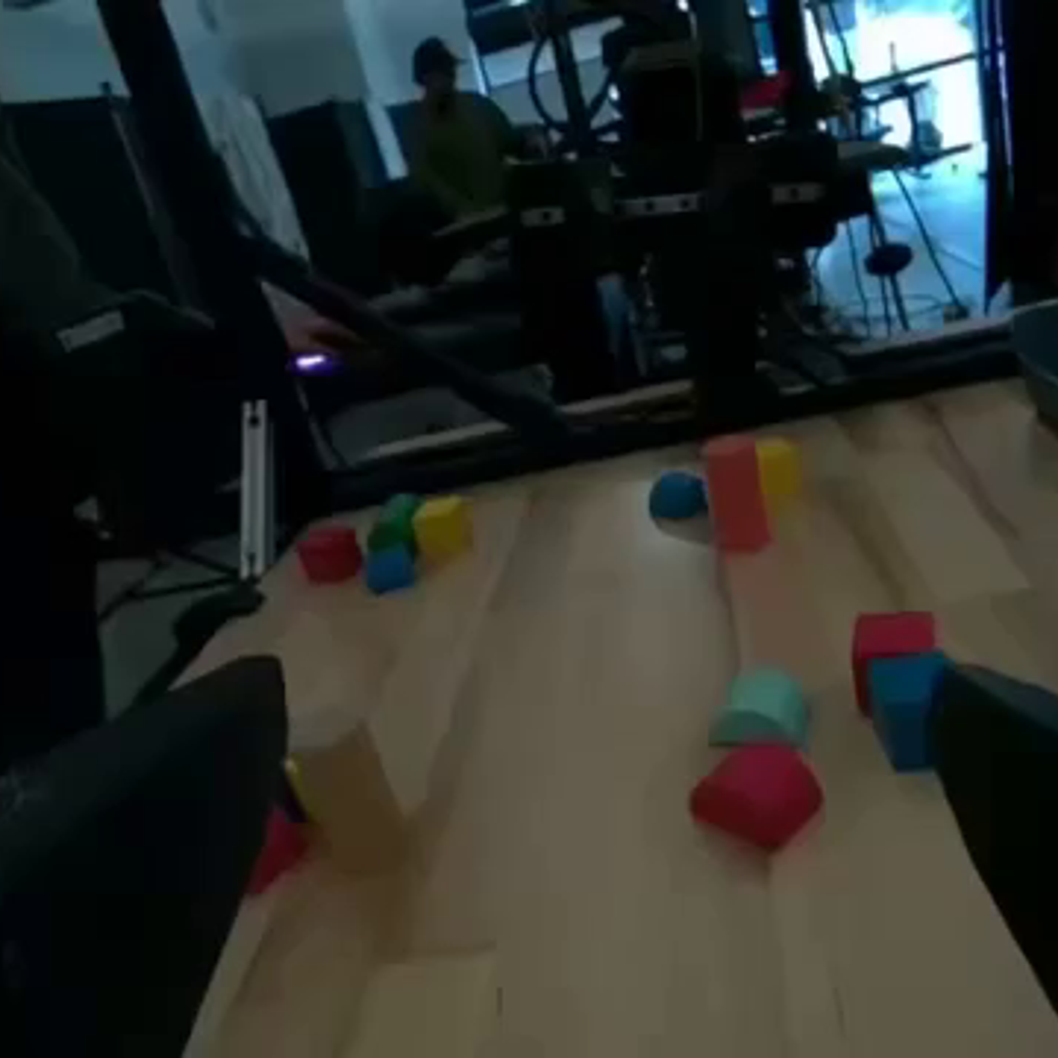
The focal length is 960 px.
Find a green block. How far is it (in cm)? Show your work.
Position in the image: (765, 718)
Edge pixels: (727, 708), (806, 708)
Span in pixels = 806 - 727 = 79 px
Real span ≈ 3.2 cm
Distance = focal length * real span / span in pixels = 960 * 3.2 / 79 = 38.9 cm
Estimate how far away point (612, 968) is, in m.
0.300
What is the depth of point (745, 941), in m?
0.296
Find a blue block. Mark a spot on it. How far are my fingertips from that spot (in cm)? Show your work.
Where the fingertips would meet: pixel (621, 697), depth ≈ 10.9 cm
Blue block: pixel (903, 677), depth ≈ 34.8 cm
Ahead = object depth - fingertip depth = 34.8 - 10.9 = 23.9 cm
Right of the fingertips ≈ 12.6 cm
Down from the fingertips ≈ 3.4 cm
Total distance = sqrt(ahead^2 + right^2 + down^2) = sqrt(23.9^2 + 12.6^2 + 3.4^2) = 27.2 cm
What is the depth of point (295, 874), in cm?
38.1
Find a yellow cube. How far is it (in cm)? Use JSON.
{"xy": [445, 530], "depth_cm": 64.6}
